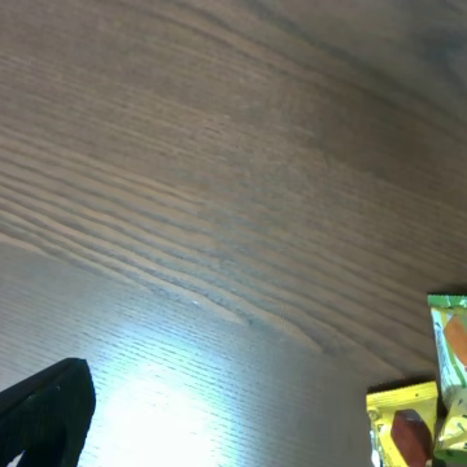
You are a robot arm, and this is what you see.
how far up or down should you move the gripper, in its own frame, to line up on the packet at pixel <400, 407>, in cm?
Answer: 18.3 down
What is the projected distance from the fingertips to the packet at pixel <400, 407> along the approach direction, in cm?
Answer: 15.4
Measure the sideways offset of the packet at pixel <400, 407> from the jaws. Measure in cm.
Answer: 8.8 right
